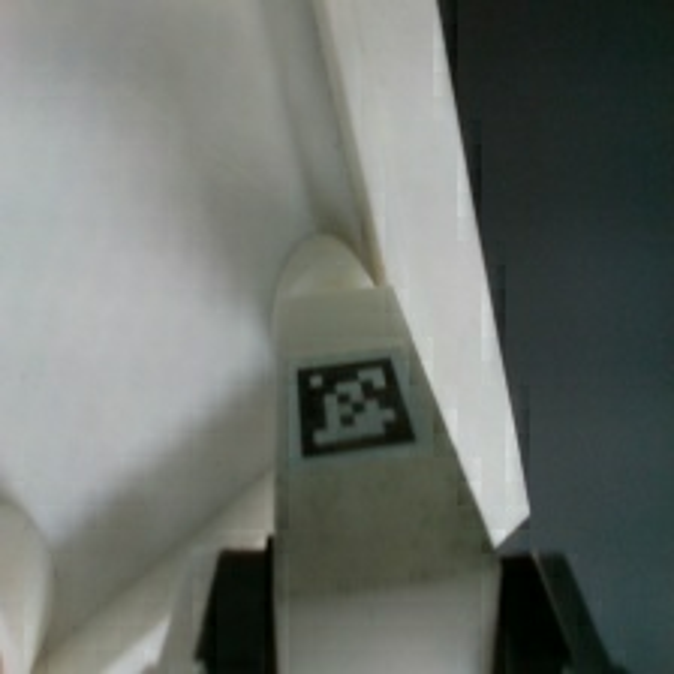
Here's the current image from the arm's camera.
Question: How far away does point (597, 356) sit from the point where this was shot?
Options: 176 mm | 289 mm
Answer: 176 mm

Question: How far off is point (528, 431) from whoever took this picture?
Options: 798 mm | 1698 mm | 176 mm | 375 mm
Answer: 176 mm

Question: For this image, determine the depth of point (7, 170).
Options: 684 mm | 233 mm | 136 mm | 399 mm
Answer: 136 mm

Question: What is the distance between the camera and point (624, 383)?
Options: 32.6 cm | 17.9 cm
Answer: 17.9 cm

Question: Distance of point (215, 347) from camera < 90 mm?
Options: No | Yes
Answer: No

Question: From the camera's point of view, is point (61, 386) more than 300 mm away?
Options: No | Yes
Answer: No

